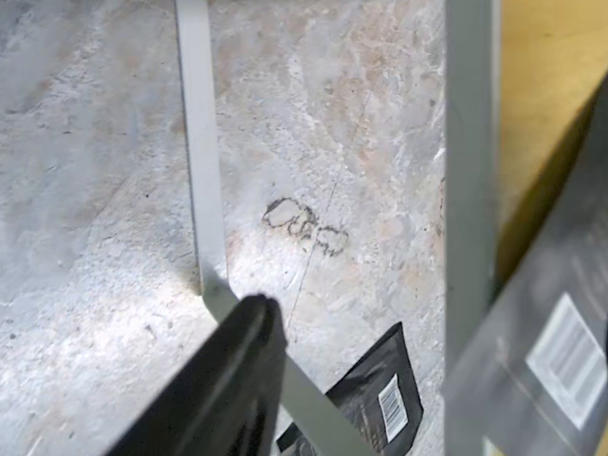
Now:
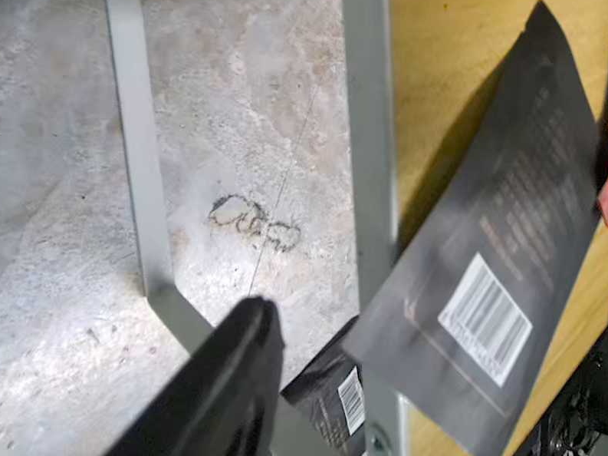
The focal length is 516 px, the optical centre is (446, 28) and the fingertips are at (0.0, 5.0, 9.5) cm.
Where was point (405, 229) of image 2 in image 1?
[501, 267]
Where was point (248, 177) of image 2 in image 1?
[301, 181]
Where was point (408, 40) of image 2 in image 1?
[514, 71]
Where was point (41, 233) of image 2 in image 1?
[107, 229]
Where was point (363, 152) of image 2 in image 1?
[459, 184]
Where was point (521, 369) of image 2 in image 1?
[599, 412]
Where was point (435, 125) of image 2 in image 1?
[532, 158]
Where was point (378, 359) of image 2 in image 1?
[468, 400]
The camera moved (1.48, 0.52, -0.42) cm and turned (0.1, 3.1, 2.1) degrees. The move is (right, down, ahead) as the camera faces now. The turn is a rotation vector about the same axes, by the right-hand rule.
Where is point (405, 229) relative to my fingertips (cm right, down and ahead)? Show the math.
Match in image 1: (501, 267)
Lens distortion: small
Corrected for the turn = (501, 267) rotated by (-0.1, -3.1, -2.1) degrees = (482, 265)
Disparity in x = 482 - 405 = 77 px
Pixels from centre = 482 - 446 = 36 px
Depth = (focal length · move right - pixels from centre · move ahead) / disparity = (516 · 1.48 - 36 · (-0.42)) / 77 = (763.68 - (-15.12)) / 77 = 778.8 / 77 = 10.1 cm
Right of the camera ≈ -0.8 cm
Down from the camera ≈ 3.7 cm
Offset = (right, down, depth) - fingertips = (-0.8, 3.7, 10.1) - (0.0, 5.0, 9.5) = (-0.8, -1.3, 0.6) cm
Is that point where the fingertips would close? maybe
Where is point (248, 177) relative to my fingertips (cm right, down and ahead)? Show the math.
Match in image 1: (301, 181)
Lens distortion: small
Corrected for the turn = (301, 181) rotated by (-0.1, -3.1, -2.1) degrees = (276, 190)
Disparity in x = 276 - 248 = 28 px
Pixels from centre = 276 - 446 = -170 px
Depth = (focal length · move right - pixels from centre · move ahead) / disparity = (516 · 1.48 - (-170) · (-0.42)) / 28 = (763.68 - 71.4) / 28 = 692.28 / 28 = 24.7 cm
Right of the camera ≈ -9.5 cm
Down from the camera ≈ 6.7 cm
Offset = (right, down, depth) - fingertips = (-9.5, 6.7, 24.7) - (0.0, 5.0, 9.5) = (-9.5, 1.7, 15.2) cm
Is that point where the fingertips would close? no
